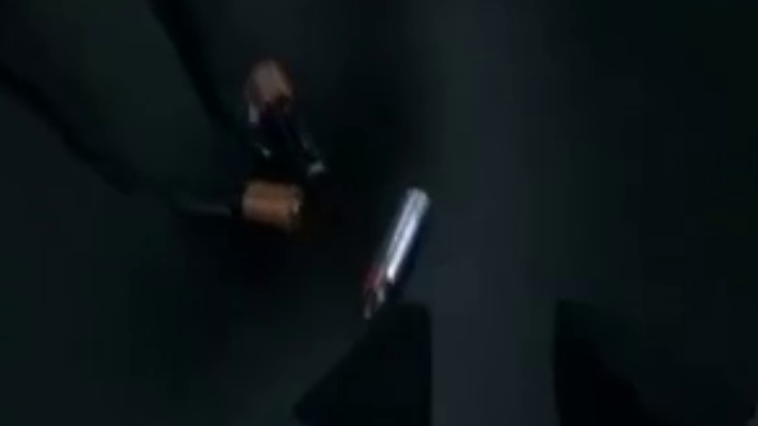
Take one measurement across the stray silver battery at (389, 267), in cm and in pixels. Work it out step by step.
Actual size ~ 4.4 cm
Edge pixels: (366, 318), (425, 193)
Size in the image = sqrt((425 - 366)**2 + (318 - 193)**2) = 138 px
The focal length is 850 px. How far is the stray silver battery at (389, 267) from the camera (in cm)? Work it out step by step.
Depth = focal length * actual size / size in the image = 850 * 4.4 / 138 = 27.1 cm
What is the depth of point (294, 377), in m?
0.257
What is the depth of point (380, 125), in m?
0.299
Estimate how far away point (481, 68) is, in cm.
30.5
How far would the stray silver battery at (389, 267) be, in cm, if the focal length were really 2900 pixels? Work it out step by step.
Depth = focal length * actual size / size in the image = 2900 * 4.4 / 138 = 92.5 cm
